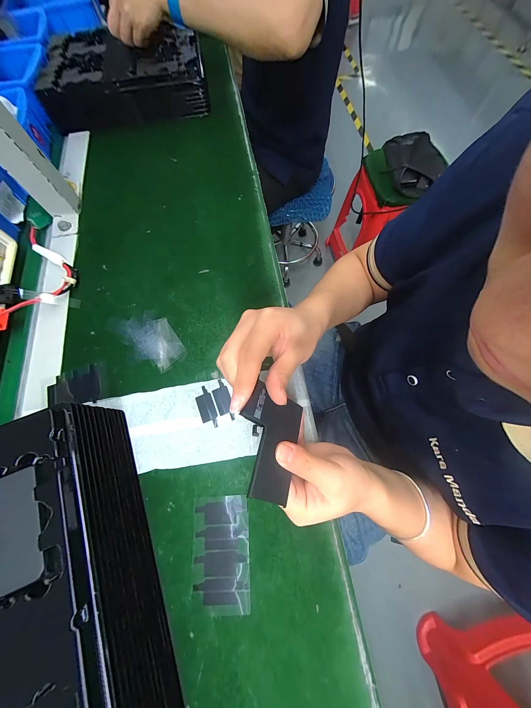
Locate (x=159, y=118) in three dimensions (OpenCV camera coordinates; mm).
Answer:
(-198, -441, 434)

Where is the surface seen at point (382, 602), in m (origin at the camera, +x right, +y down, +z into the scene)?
(0.565, 1.203, 1.127)

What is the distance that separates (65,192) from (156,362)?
309 mm

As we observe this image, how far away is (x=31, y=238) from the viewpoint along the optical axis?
33.9 cm

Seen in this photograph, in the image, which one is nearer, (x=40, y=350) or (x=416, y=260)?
(x=416, y=260)

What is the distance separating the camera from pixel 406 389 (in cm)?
26.5

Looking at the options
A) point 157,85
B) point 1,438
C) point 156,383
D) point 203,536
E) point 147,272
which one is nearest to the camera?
point 1,438

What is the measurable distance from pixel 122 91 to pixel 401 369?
2.120 ft

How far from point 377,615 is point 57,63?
2077 mm

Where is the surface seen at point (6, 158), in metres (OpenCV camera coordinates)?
(-0.323, -0.243, 0.290)

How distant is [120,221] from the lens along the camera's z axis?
0.375 metres

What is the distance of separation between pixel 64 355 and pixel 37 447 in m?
0.162

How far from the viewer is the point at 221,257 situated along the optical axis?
0.342 metres

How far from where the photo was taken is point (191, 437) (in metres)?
0.264

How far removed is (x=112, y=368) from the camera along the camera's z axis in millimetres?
293

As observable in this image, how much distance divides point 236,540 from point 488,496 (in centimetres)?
22.4

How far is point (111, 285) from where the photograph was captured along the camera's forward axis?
33.2 cm

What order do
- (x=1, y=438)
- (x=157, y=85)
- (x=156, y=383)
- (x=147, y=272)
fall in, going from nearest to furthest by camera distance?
(x=1, y=438), (x=156, y=383), (x=147, y=272), (x=157, y=85)

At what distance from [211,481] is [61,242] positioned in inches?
16.16

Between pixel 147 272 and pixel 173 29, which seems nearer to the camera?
pixel 147 272

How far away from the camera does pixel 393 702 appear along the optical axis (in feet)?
2.868

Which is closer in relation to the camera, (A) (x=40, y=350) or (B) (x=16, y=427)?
(B) (x=16, y=427)

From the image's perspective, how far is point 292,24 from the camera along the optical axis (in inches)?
14.59
